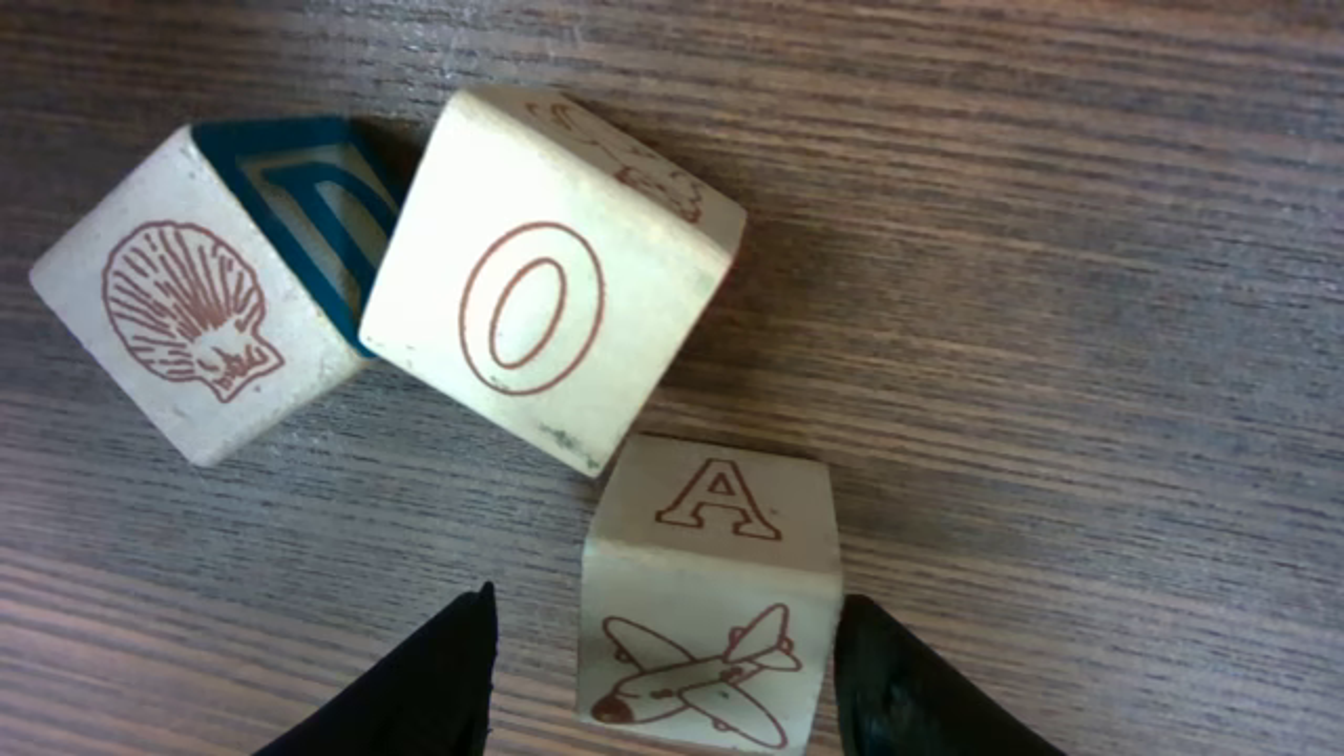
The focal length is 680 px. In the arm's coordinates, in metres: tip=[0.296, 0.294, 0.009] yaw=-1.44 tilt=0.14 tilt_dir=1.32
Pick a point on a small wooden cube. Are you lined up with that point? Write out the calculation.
Small wooden cube: pixel (710, 549)
Where the gripper would land: (664, 626)
Error right in the image: about 0.007 m
Error up in the image: about 0.019 m
Image right, in the arm's axes = (cos(yaw), sin(yaw)) = (cos(-1.44), sin(-1.44)) = (0.130, -0.991)
Image up, in the arm's axes = (-sin(yaw), cos(yaw)) = (0.991, 0.130)
Move = error right * image right + error up * image up = 0.007 * (0.130, -0.991) + 0.019 * (0.991, 0.130) = (0.020, -0.004) m
Goal = tip + move = (0.296, 0.294) + (0.020, -0.004) = (0.316, 0.290) m
Length of the move = sqrt(0.020^2 + (-0.004)^2) = 0.02040 m
Lined up (within 0.02 m)? 0.02040 >= 0.02, so no
